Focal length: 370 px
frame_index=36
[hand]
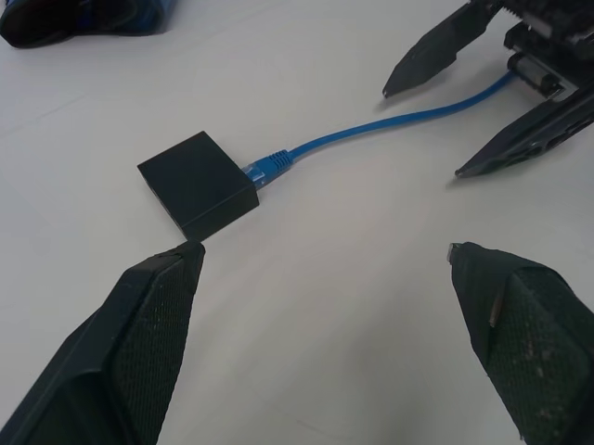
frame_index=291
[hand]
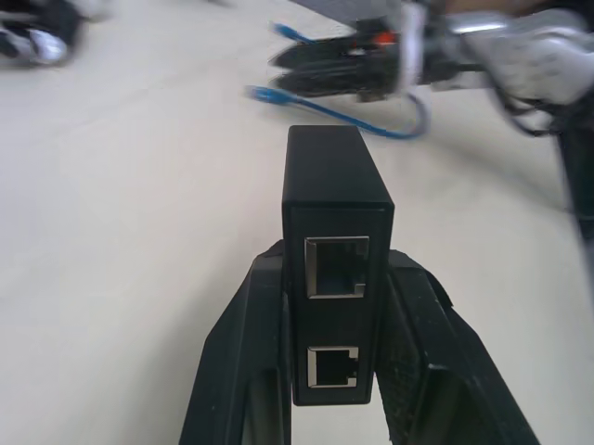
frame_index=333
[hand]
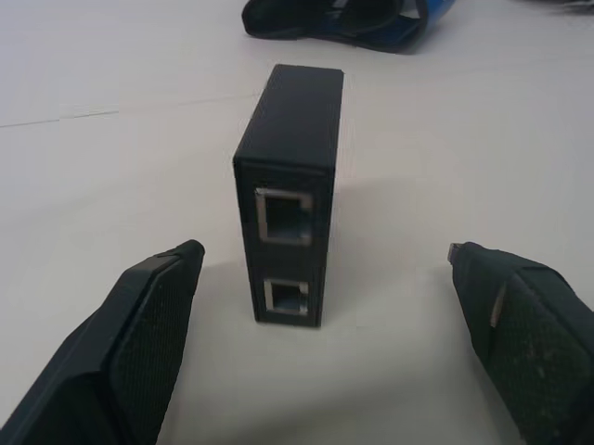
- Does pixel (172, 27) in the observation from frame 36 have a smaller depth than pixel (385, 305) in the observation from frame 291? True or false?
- false
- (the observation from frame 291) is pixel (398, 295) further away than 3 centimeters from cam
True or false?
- true
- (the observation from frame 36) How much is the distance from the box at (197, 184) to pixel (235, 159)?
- 4.2 centimeters
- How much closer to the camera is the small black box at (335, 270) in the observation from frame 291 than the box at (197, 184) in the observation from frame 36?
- 13.5 centimeters
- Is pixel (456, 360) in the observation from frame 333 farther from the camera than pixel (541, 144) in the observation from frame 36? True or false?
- false
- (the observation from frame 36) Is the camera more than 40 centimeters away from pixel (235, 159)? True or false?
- false
